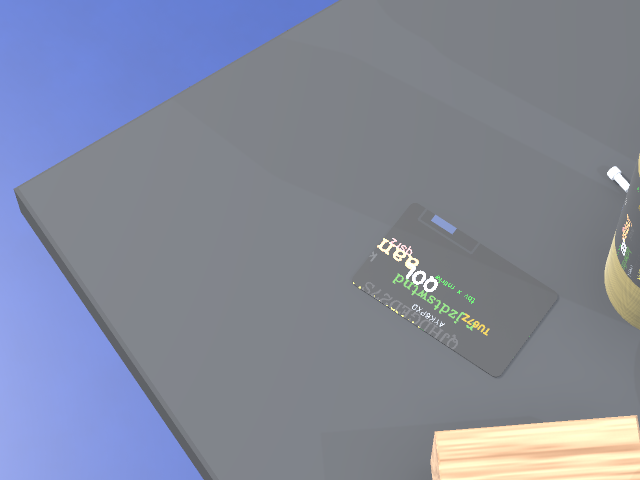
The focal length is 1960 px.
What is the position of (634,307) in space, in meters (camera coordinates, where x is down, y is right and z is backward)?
(0.032, 0.148, -0.921)

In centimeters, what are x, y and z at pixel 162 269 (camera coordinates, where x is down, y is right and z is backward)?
(1.4, -7.6, -95.1)

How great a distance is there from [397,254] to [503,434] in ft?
0.405

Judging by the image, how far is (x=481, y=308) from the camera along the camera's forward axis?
0.940 m

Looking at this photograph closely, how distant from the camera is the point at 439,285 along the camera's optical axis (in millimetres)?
946

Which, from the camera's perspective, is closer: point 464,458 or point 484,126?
point 464,458

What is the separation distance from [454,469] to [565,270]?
137mm

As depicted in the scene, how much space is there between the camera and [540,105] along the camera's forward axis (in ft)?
3.246

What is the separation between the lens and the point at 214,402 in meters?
0.921

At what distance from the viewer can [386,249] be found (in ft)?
3.130

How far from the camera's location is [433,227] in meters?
0.959

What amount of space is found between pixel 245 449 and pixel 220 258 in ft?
0.324

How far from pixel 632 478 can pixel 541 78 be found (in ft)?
0.762

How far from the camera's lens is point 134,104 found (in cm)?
178.4

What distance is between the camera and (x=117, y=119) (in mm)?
1778

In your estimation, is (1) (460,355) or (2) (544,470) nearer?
(2) (544,470)

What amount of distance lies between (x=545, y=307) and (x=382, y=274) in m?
0.080

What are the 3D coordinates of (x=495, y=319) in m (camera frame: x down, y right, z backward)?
(0.038, 0.084, -0.938)

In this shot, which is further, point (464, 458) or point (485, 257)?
point (485, 257)

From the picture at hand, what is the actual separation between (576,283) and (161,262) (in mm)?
201

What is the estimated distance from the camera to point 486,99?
39.01 inches
